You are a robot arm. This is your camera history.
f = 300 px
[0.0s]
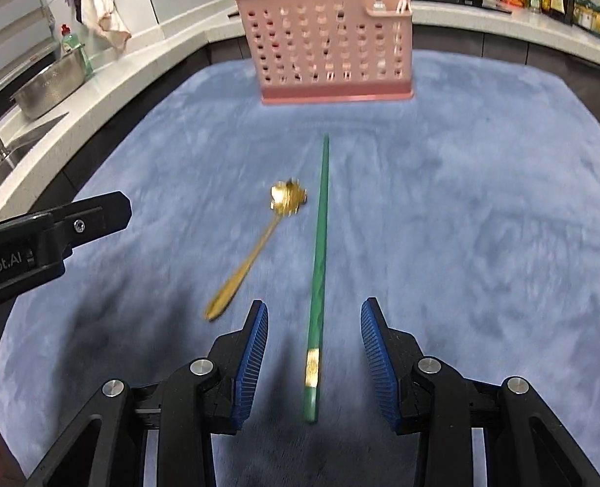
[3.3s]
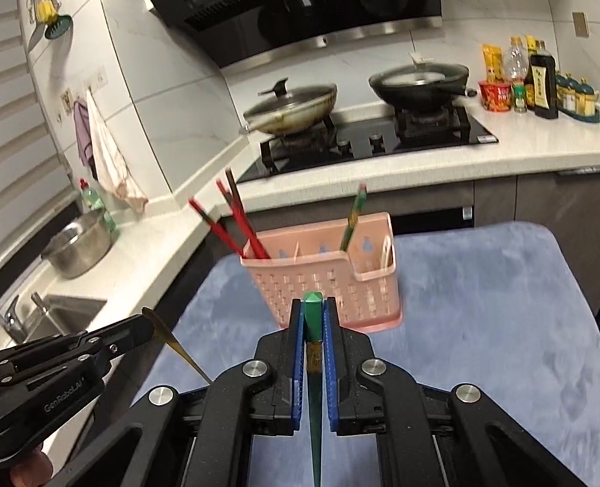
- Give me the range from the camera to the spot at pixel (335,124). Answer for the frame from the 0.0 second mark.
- 294 mm
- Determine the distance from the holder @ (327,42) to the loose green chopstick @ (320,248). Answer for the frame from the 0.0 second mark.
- 228 mm
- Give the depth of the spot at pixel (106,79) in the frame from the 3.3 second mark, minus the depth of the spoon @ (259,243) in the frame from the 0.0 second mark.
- 446 mm
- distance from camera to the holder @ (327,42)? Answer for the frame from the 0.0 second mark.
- 272 mm
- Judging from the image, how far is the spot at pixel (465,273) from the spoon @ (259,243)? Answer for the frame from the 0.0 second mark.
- 143 mm
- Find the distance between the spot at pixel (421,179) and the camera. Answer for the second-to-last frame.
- 227 mm
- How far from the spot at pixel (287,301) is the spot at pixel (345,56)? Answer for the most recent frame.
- 1030 mm
